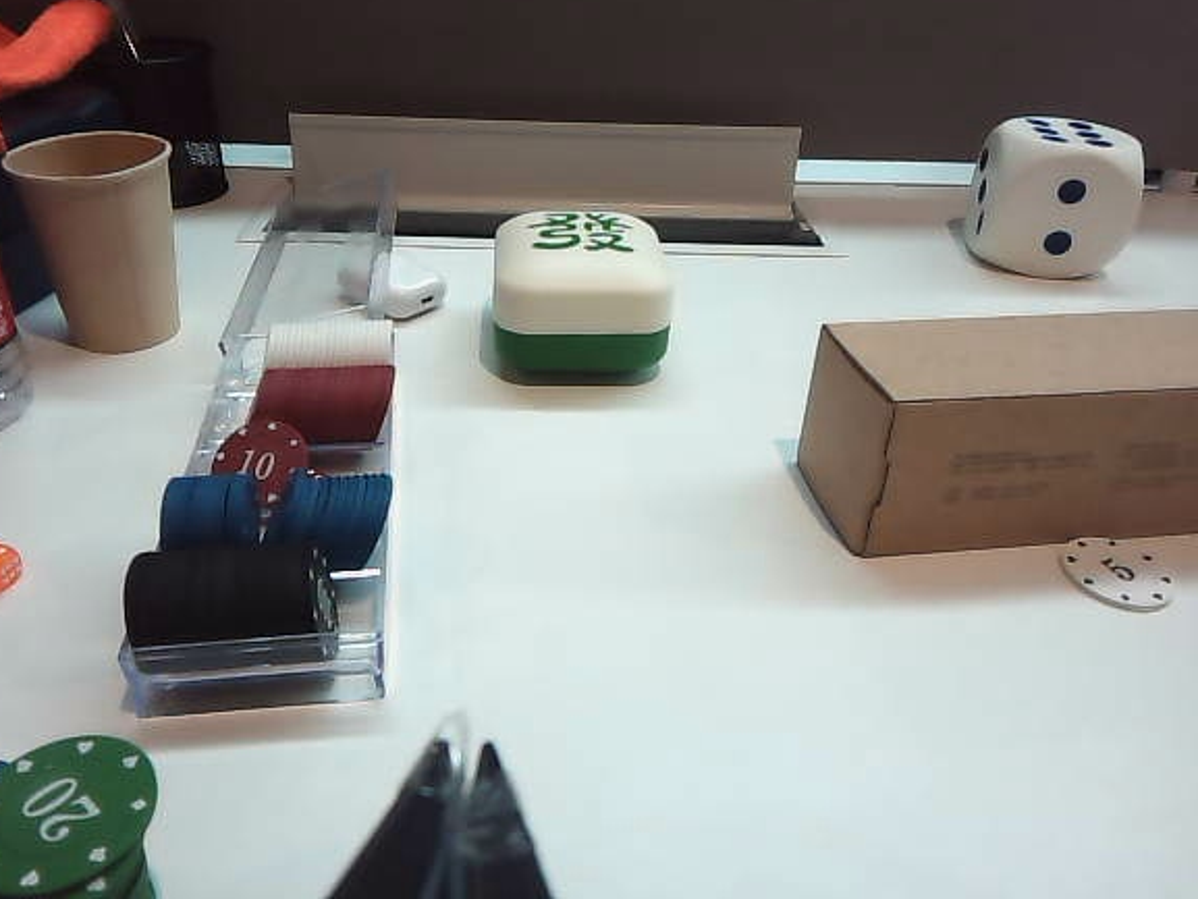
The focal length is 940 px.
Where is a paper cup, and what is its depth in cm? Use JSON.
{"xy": [92, 187], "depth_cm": 43.2}
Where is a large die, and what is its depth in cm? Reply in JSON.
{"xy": [1057, 181], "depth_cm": 56.6}
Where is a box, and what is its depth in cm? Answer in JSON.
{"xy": [964, 432], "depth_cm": 33.4}
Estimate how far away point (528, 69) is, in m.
0.699
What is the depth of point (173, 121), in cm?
64.3
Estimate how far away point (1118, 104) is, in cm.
71.6
